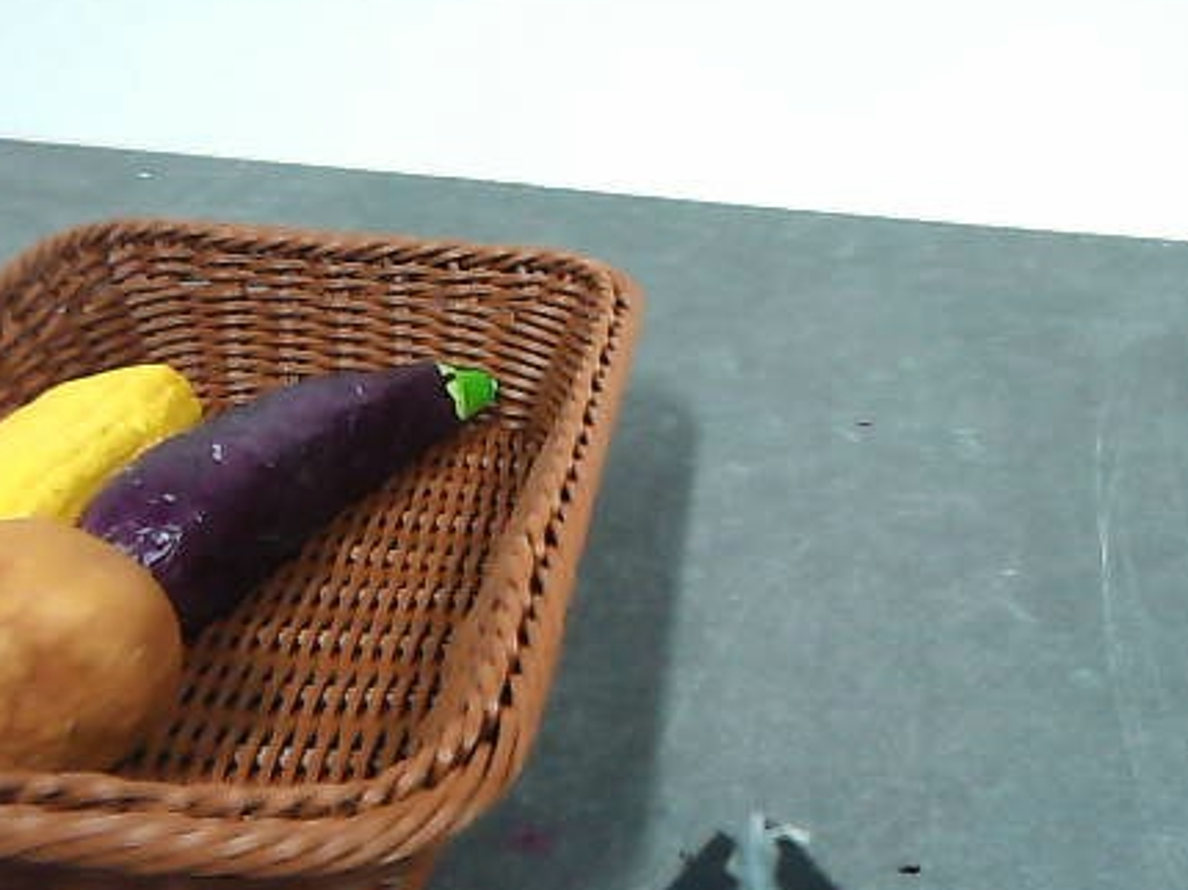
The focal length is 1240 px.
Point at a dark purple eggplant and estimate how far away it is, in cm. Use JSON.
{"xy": [219, 504], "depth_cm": 31.1}
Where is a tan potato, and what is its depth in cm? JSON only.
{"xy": [20, 648], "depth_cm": 24.1}
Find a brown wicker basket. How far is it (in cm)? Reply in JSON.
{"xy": [360, 711], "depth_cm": 30.8}
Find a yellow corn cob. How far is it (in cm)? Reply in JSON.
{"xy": [53, 454], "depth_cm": 31.7}
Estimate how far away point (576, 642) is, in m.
0.36
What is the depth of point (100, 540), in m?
0.27
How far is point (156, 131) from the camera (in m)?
0.70
